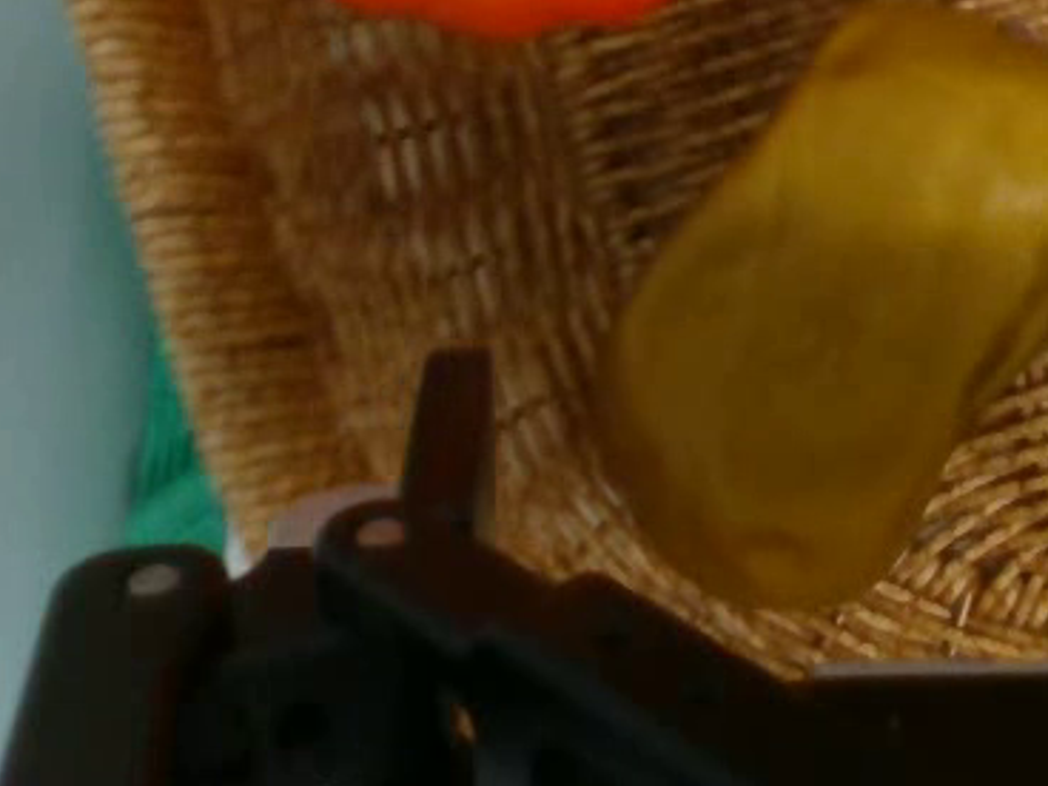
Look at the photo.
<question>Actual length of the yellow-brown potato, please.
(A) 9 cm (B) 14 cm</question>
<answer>A</answer>
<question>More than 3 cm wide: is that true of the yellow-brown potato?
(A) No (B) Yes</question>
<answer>B</answer>
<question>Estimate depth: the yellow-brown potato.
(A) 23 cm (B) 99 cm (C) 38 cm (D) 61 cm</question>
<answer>A</answer>
